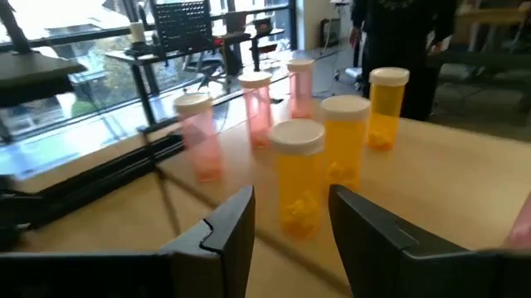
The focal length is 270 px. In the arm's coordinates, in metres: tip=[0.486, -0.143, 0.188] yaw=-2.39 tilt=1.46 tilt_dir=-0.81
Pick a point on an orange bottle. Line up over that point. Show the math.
Orange bottle: pixel (299, 177)
Going straight down, the gripper lands at: (301, 271)
Offset right in the image ≈ 0.003 m
Offset up in the image ≈ 0.023 m
Image right, in the arm's axes = (cos(yaw), sin(yaw)) = (cos(-2.39), sin(-2.39)) = (-0.731, -0.683)
Image up, in the arm's axes = (-sin(yaw), cos(yaw)) = (0.683, -0.731)
Move = offset right * image right + offset up * image up = 0.003 * (-0.731, -0.683) + 0.023 * (0.683, -0.731) = (0.014, -0.019) m
Goal = tip + move = (0.486, -0.143) + (0.014, -0.019) = (0.500, -0.162) m
Distance to move = sqrt(0.014^2 + (-0.019)^2) = 0.024 m
Lined up to begin with (within 0.02 m)? 0.024 >= 0.02, so no
